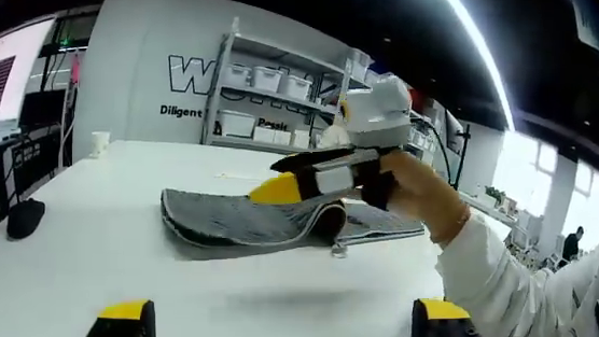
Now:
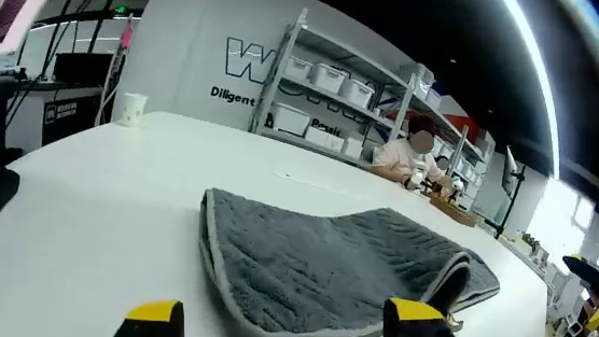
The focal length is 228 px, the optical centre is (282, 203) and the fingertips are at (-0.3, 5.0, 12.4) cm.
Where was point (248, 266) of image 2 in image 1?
[188, 225]
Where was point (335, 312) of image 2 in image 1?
[235, 237]
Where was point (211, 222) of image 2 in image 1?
[167, 208]
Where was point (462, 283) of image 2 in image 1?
[341, 222]
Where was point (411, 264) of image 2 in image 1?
[297, 213]
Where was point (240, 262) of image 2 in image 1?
[184, 225]
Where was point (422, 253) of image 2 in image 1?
[305, 204]
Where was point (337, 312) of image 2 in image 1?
[237, 237]
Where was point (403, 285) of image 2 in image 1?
[292, 227]
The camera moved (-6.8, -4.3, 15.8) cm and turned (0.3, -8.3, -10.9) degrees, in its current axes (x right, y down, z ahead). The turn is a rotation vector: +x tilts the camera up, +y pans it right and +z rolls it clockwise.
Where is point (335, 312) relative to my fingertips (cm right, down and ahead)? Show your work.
Same point in image 1: (235, 237)
Lens distortion: too large to triangulate
Depth ≈ 15.0 cm
Right of the camera ≈ 3.9 cm
Down from the camera ≈ 8.0 cm
From the fingertips = (right, down, depth) - fingertips = (3.9, 8.0, 15.0) - (-0.3, 5.0, 12.4) = (4.2, 3.0, 2.6) cm
Between the fingers? no
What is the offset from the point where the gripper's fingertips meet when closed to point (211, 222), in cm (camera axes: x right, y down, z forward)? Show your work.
Same point in image 1: (167, 208)
Lens distortion: too large to triangulate
Depth ≈ 17.7 cm
Right of the camera ≈ -5.7 cm
Down from the camera ≈ 1.5 cm
From the fingertips = (right, down, depth) - fingertips = (-5.7, 1.5, 17.7) - (-0.3, 5.0, 12.4) = (-5.4, -3.5, 5.3) cm
Between the fingers? no
